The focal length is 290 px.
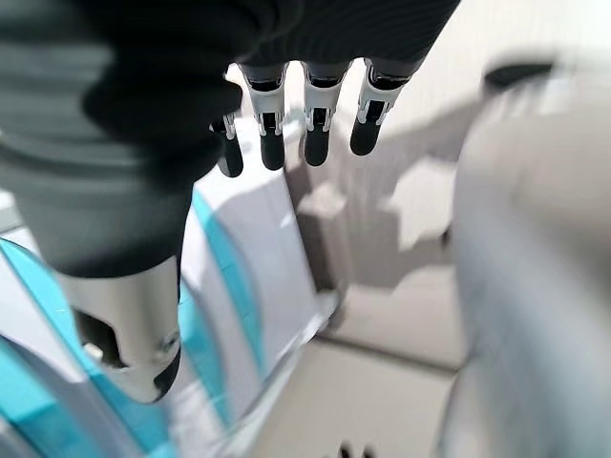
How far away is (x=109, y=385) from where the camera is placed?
0.393 m

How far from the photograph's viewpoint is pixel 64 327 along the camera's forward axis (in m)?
0.350

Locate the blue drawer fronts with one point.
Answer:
(235, 275)

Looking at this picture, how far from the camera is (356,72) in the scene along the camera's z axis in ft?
2.221

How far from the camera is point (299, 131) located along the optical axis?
2.287 feet
